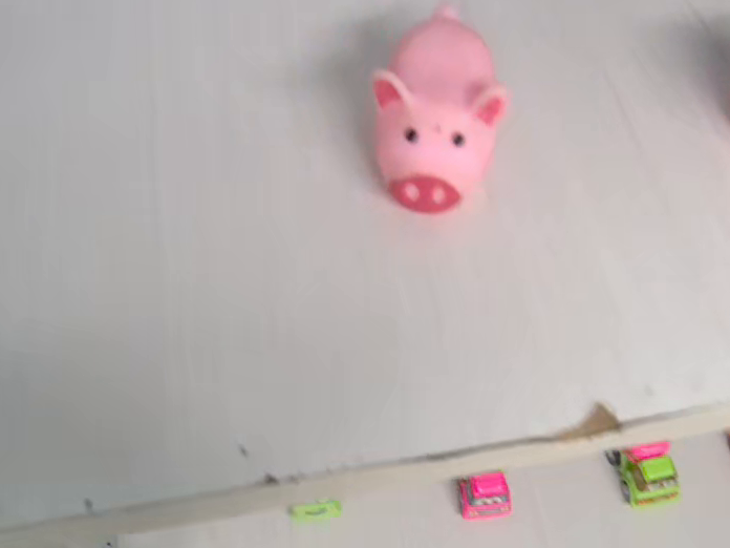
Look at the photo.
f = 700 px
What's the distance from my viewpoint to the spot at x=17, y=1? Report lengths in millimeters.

236 mm.

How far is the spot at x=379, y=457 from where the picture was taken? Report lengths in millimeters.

153 mm.

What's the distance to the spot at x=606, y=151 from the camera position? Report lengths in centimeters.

20.0 cm.

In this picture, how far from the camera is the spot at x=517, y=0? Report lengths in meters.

0.234 m.

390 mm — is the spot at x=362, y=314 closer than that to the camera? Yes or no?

Yes.

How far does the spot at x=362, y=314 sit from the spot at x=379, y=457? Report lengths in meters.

0.034 m.

